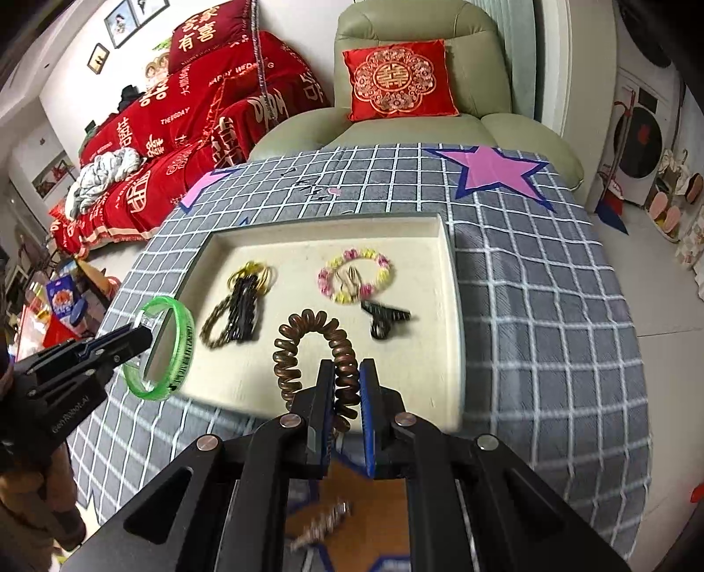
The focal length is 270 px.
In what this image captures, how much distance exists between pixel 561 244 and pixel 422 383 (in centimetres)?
25.1

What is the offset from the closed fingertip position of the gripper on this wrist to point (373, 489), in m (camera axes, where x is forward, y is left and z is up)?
(0.033, -0.020, -0.102)

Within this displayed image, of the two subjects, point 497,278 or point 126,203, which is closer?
point 497,278

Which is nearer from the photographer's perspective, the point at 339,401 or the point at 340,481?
the point at 339,401

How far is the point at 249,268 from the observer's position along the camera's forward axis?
0.972ft

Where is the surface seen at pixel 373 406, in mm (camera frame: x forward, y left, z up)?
(81, -9, -33)

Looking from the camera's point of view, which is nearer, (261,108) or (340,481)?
(340,481)

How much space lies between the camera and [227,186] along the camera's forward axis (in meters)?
0.48

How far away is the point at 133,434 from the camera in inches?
8.36

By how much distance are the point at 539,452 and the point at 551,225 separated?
0.905 ft

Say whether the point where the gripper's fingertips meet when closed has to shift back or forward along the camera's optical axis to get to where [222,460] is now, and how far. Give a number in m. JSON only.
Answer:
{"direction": "back", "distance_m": 0.071}

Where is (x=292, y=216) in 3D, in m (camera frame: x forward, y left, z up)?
(0.359, 0.072, 0.117)

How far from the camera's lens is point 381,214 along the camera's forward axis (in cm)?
27.7

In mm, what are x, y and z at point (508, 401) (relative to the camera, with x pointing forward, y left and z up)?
(177, -130, -80)

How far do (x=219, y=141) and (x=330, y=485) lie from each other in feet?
3.55

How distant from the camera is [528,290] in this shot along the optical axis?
225 millimetres

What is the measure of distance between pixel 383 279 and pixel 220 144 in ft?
3.12

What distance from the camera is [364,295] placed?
0.25m

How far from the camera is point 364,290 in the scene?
0.25m

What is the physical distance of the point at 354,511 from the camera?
0.506 feet

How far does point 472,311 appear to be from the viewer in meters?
0.23

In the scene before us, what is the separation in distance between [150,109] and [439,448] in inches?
88.50

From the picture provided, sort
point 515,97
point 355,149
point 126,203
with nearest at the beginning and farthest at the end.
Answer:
point 355,149 < point 515,97 < point 126,203

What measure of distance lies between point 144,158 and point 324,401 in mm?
2220

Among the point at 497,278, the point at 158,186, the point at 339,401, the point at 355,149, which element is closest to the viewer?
the point at 339,401

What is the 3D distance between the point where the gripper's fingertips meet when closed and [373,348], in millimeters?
99

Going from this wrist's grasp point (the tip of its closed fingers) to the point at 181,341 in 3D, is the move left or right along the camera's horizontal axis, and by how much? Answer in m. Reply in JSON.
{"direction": "left", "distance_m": 0.101}
